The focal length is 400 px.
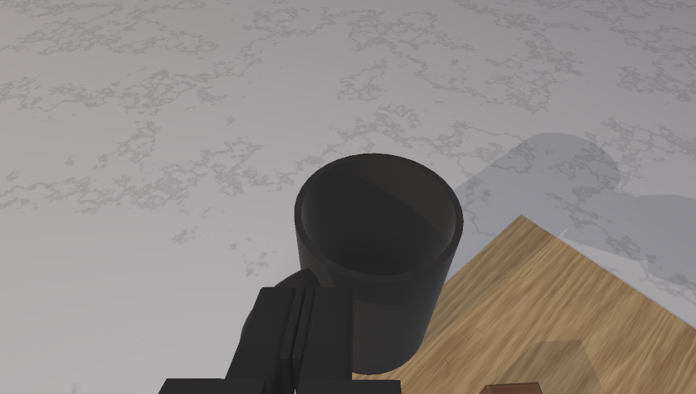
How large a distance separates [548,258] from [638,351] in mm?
67

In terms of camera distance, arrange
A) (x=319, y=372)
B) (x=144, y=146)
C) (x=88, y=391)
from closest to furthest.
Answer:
(x=319, y=372) < (x=88, y=391) < (x=144, y=146)

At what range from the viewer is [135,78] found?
15.76 inches

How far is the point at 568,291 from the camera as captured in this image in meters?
0.243

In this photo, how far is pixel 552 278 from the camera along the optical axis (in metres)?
0.250

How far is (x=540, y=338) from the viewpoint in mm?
223

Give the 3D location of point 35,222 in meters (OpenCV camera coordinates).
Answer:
(-0.215, 0.017, 0.275)

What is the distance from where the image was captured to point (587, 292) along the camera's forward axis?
0.243m

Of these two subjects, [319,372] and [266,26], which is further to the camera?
[266,26]

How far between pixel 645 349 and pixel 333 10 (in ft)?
1.568

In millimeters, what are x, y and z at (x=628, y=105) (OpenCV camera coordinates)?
(268, -87, 381)

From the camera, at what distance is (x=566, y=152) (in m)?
0.333

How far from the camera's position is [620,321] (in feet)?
0.758

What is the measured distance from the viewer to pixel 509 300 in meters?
0.239

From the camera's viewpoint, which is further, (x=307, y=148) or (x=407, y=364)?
(x=307, y=148)

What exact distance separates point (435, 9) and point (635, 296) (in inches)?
16.59

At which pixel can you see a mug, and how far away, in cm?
(382, 238), 22.9 cm

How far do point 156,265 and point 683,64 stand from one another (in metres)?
0.554
